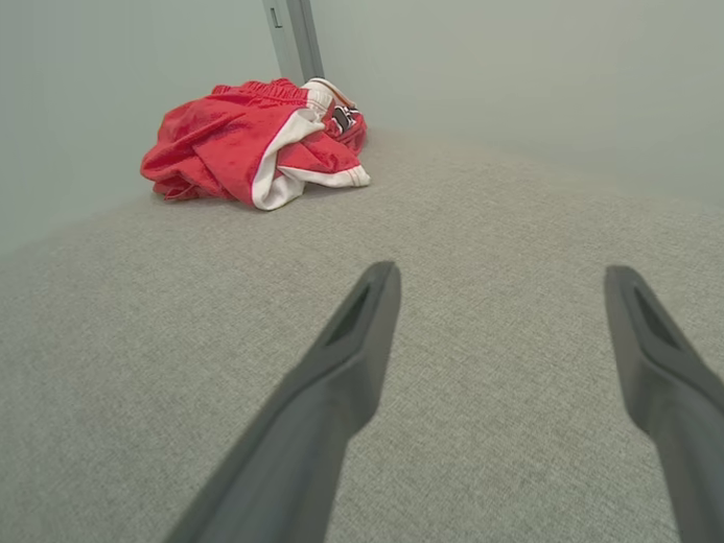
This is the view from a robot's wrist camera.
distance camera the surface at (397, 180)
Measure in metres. approx. 0.485 metres
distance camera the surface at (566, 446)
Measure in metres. approx. 0.217 metres
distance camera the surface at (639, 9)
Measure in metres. approx. 0.579 metres
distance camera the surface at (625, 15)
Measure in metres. approx. 0.597 metres
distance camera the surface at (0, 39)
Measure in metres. approx. 0.794 metres
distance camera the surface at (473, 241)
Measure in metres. approx. 0.365 metres
